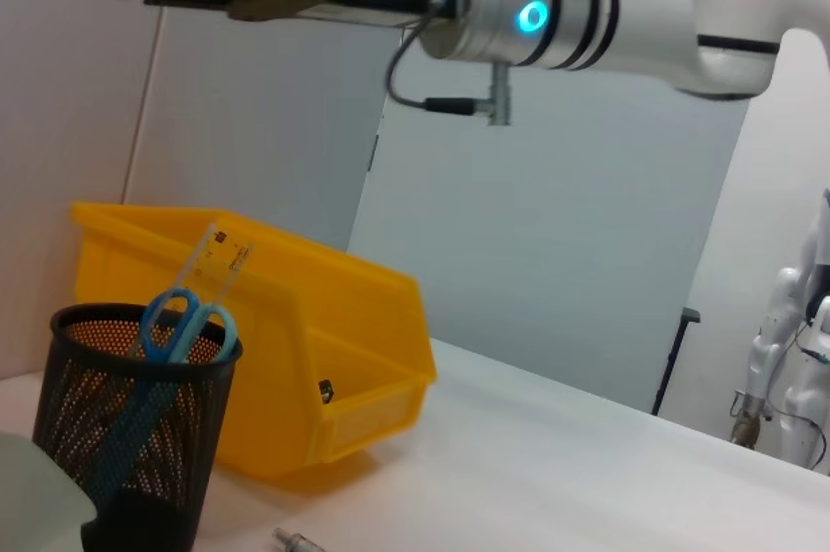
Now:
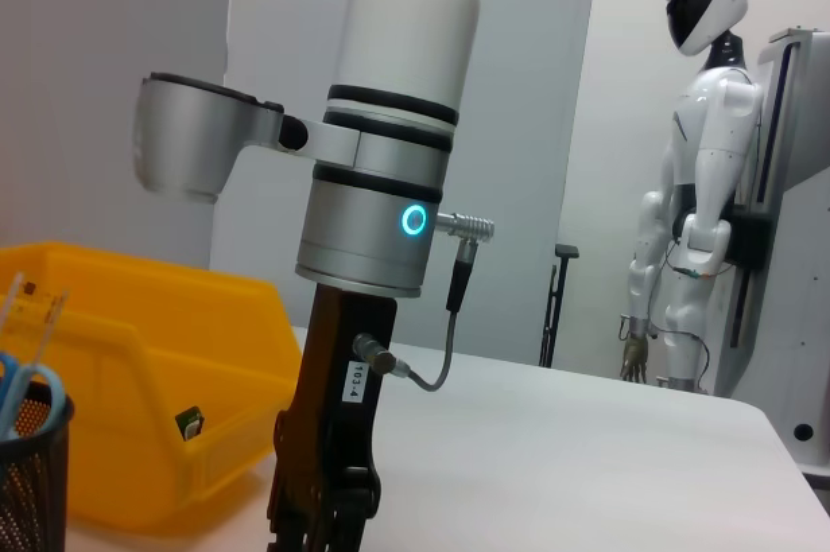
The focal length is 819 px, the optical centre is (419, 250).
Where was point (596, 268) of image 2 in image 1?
[717, 337]
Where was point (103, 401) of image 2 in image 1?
[257, 355]
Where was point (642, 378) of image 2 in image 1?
hidden
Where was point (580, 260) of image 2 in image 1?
[700, 326]
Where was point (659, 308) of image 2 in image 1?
[779, 389]
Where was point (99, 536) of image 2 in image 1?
[230, 477]
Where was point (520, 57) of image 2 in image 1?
[679, 106]
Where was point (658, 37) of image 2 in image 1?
[819, 111]
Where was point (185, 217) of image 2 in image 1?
[333, 212]
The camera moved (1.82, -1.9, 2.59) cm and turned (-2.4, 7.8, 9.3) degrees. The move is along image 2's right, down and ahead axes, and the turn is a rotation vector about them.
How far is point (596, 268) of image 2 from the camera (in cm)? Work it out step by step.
Match in image 1: (717, 337)
Lens distortion: small
Corrected for the turn = (717, 337) rotated by (2.4, -7.8, -9.3) degrees = (603, 261)
Parallax in x = 603 - 596 = 7 px, too small to triangulate
Depth ≈ 255.5 cm
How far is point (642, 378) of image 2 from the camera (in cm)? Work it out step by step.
Match in image 1: hidden, so can't triangulate
Depth ≈ 239.2 cm
